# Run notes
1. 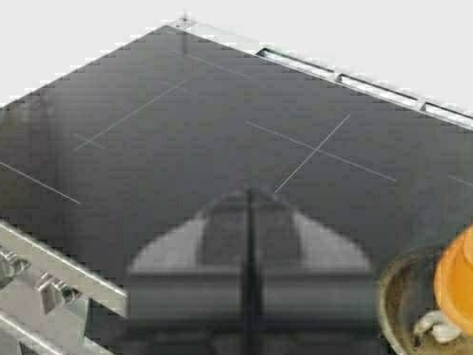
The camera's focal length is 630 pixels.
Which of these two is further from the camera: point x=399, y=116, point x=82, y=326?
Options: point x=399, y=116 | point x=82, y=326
point x=399, y=116
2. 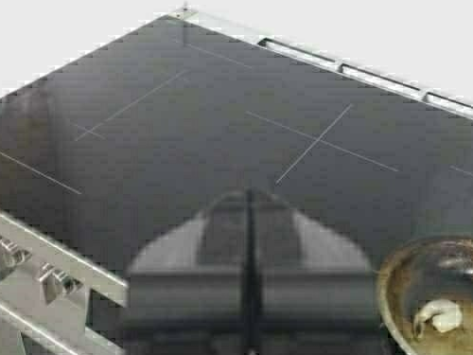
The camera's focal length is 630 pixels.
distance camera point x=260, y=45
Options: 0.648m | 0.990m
0.990m
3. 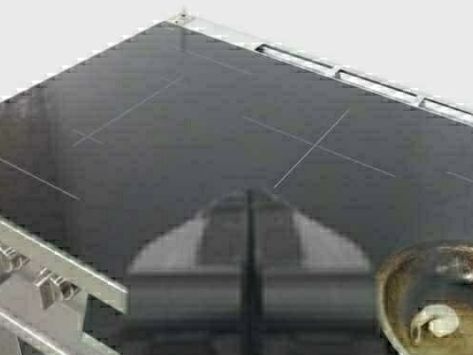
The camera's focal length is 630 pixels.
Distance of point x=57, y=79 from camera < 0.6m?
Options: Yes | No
No
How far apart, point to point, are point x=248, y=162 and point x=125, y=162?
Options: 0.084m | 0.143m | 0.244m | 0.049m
0.143m
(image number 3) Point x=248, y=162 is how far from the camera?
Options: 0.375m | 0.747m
0.747m
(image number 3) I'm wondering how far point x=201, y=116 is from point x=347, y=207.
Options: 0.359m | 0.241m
0.241m
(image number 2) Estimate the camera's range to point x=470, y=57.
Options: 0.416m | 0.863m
0.863m
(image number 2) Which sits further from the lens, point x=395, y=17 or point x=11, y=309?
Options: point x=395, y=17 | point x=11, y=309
point x=395, y=17
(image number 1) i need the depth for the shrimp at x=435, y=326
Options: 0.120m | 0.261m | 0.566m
0.566m
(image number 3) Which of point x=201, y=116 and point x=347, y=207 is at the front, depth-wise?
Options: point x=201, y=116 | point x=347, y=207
point x=347, y=207
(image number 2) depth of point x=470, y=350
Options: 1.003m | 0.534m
0.534m
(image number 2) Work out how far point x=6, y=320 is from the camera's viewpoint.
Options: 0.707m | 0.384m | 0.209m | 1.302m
0.707m
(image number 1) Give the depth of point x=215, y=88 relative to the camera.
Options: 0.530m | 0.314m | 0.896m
0.896m
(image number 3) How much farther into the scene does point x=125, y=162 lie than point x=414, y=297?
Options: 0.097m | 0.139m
0.139m
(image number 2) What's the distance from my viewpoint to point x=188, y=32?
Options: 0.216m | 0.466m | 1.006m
1.006m
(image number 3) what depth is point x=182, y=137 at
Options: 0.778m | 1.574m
0.778m
